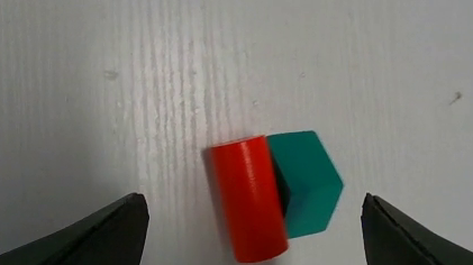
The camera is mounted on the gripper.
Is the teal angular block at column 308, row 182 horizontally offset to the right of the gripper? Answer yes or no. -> Yes.
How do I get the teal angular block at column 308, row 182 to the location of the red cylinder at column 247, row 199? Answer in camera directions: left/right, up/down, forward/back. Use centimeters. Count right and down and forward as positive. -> (-2.5, 0.6, -0.9)
